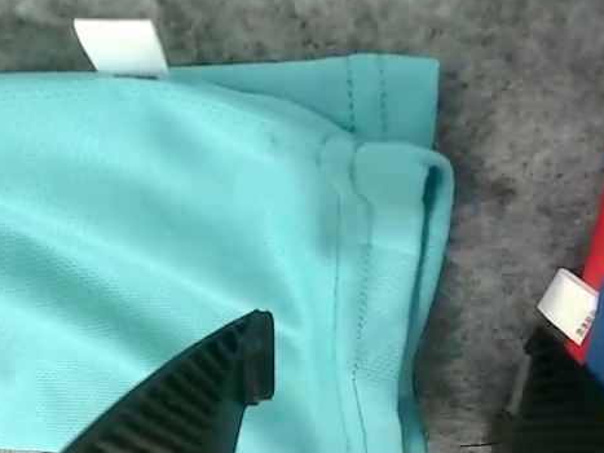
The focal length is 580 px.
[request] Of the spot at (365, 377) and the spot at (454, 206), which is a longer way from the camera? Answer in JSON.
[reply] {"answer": "spot at (365, 377)"}
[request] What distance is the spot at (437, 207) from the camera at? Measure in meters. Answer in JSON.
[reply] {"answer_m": 0.139}
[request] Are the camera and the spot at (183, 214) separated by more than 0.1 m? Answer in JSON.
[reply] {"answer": true}
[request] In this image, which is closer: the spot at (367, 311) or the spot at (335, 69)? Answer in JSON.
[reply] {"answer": "spot at (335, 69)"}
